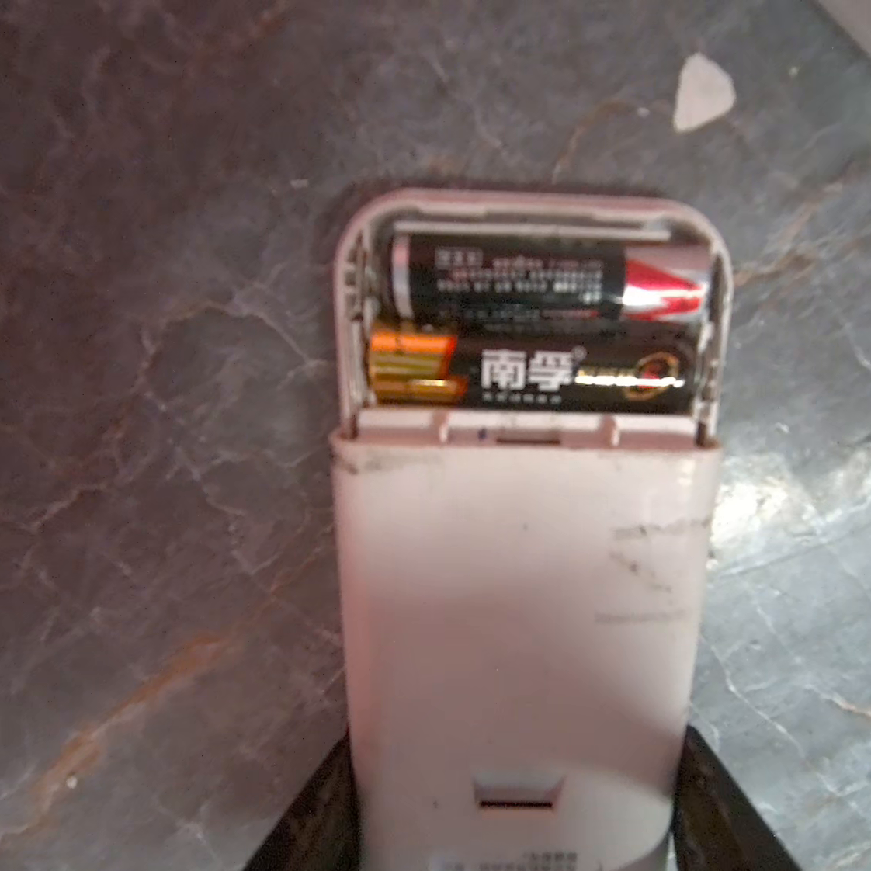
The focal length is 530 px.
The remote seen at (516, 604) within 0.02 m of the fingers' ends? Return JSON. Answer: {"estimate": false}
